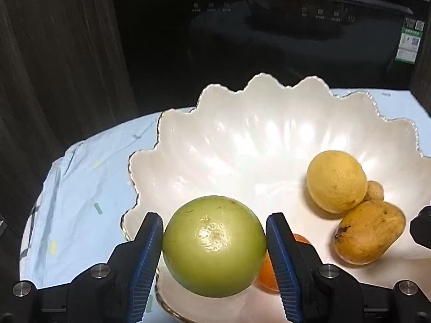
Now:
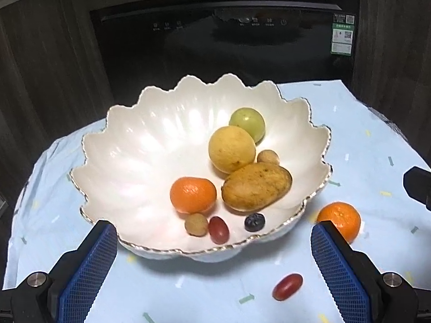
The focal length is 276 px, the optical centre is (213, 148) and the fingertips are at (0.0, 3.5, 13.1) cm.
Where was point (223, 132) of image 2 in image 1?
[336, 162]
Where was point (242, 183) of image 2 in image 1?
[366, 232]
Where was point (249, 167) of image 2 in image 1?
[366, 208]
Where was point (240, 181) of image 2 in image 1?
[364, 230]
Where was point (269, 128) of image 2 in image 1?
[361, 149]
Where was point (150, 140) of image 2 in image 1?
[216, 157]
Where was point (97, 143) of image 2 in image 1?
[151, 162]
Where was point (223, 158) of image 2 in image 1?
[337, 196]
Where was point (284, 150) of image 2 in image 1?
[384, 180]
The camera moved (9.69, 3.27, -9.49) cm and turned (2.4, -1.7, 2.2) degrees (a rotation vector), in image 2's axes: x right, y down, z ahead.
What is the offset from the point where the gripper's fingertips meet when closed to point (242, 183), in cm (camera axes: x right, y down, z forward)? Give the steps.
In image 1: (366, 232)
Lens distortion: too large to triangulate
Depth ≈ 26.9 cm
Right of the camera = (x - centre x) × depth / focal length = (242 - 213) × 26.9 / 276 = 2.8 cm
Down from the camera = (y - centre y) × depth / focal length = (183 - 148) × 26.9 / 276 = 3.4 cm
From the fingertips = (right, down, depth) - fingertips = (2.8, 3.4, 26.9) - (0.0, 3.5, 13.1) = (2.8, -0.1, 13.8) cm
If I closed now, would that point be between the fingertips? no
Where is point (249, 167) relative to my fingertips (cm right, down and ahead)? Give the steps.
In image 1: (366, 208)
Lens distortion: too large to triangulate
Depth ≈ 28.7 cm
Right of the camera = (x - centre x) × depth / focal length = (249 - 213) × 28.7 / 276 = 3.7 cm
Down from the camera = (y - centre y) × depth / focal length = (167 - 148) × 28.7 / 276 = 2.0 cm
From the fingertips = (right, down, depth) - fingertips = (3.7, 2.0, 28.7) - (0.0, 3.5, 13.1) = (3.7, -1.5, 15.6) cm
If I closed now, would that point be between the fingertips? no
